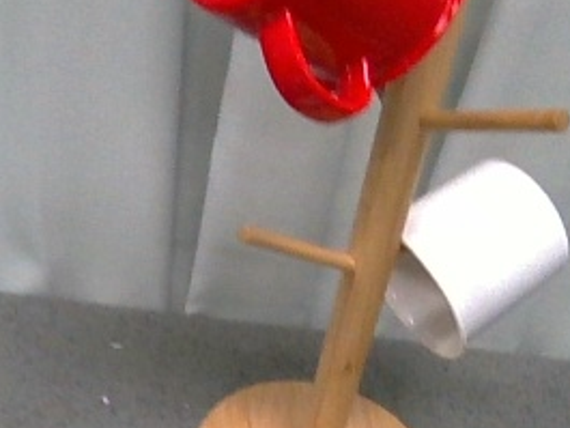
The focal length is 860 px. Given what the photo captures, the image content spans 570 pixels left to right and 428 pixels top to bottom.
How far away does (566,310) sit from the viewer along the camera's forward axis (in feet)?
1.907

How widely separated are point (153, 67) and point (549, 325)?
12.18 inches

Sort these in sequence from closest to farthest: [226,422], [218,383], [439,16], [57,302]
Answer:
[439,16]
[226,422]
[218,383]
[57,302]

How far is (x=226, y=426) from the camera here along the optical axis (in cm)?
45.8

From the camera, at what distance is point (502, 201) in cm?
39.3

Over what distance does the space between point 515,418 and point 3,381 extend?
309mm

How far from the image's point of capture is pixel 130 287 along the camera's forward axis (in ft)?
1.815

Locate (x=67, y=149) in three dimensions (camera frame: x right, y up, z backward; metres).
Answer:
(-0.128, 0.038, -0.507)

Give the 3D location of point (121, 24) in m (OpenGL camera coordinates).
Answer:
(-0.088, 0.100, -0.472)

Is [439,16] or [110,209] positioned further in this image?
[110,209]

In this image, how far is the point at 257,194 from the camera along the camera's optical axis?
0.509 m

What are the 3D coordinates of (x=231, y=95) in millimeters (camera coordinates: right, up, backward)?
(-30, 62, -473)

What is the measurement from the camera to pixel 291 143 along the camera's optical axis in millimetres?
493

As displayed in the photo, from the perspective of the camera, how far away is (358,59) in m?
0.288

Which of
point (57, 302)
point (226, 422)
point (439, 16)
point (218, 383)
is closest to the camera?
point (439, 16)

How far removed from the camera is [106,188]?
0.518 metres

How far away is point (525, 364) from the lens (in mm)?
584

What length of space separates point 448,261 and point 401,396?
0.177m

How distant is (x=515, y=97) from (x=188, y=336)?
0.775ft

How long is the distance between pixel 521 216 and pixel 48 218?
0.937 feet

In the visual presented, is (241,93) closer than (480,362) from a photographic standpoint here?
Yes

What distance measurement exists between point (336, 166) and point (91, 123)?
143mm

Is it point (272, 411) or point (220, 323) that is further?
point (220, 323)
